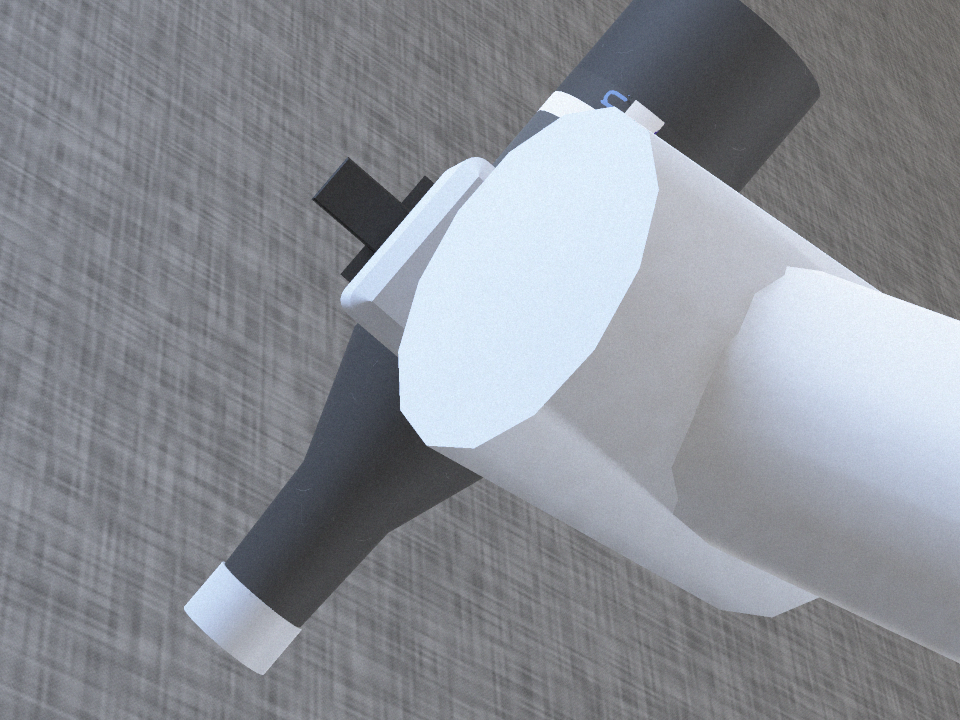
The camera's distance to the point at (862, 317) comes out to 336 millimetres.
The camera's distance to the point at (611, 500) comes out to 351 millimetres.
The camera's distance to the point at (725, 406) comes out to 337 millimetres.
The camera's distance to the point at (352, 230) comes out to 556 millimetres.
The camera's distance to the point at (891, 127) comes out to 1979 millimetres.
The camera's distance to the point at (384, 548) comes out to 1080 millimetres.
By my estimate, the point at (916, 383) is 322 millimetres from the camera.
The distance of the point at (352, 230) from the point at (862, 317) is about 239 millimetres.
